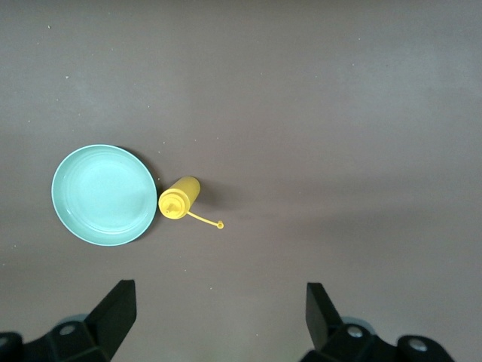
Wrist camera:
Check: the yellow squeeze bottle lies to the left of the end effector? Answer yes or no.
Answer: Yes.
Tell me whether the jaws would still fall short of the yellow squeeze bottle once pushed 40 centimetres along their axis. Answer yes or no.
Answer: No.
